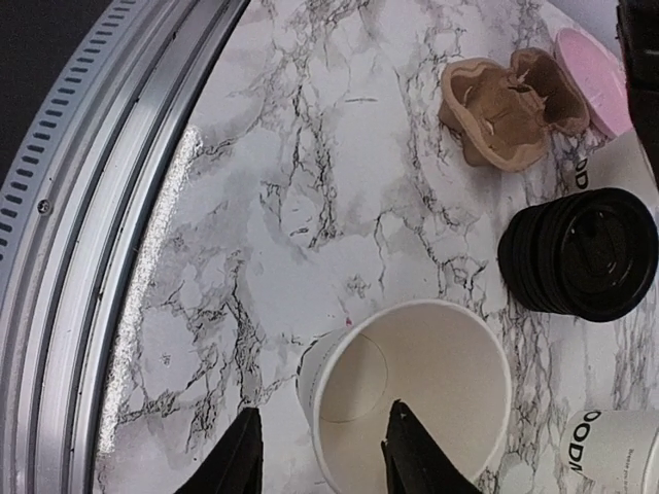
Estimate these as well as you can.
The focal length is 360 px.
the brown pulp cup carrier located at (x=505, y=112) separation from fingertips = 30.9 centimeters
fingertip-to-black lid located at (x=610, y=244) distance = 23.1 centimeters
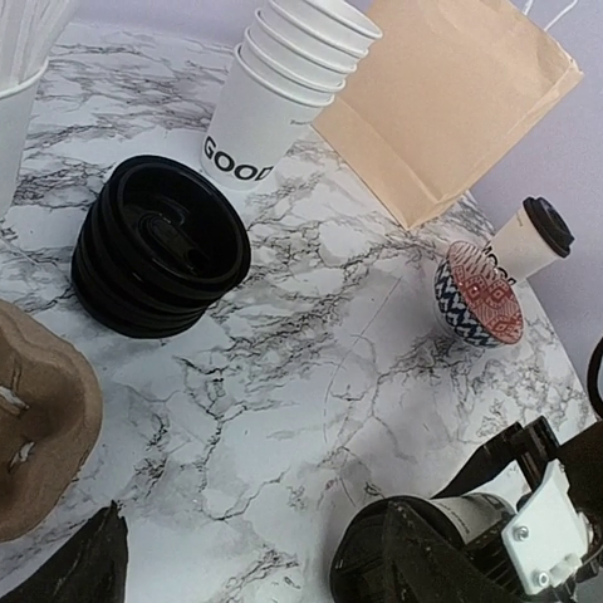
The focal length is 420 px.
the top cup located at (x=336, y=19) separation from fingertips = 28.0 centimeters
fingertip-to-brown bag located at (x=464, y=74) distance = 43.4 centimeters
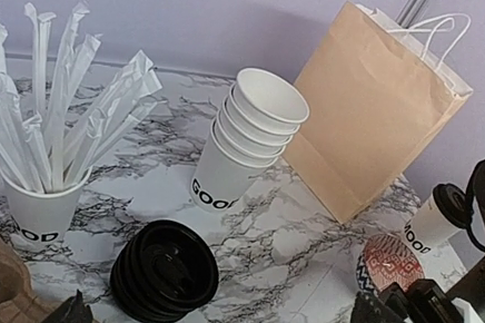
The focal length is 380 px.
the top cup located at (x=273, y=104) separation from fingertips = 32.8 centimeters
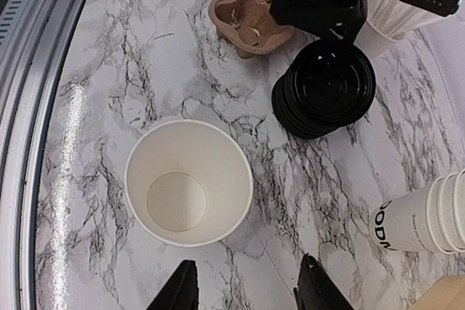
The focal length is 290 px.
the cup located at (x=188, y=179) separation from fingertips = 21.0 centimeters
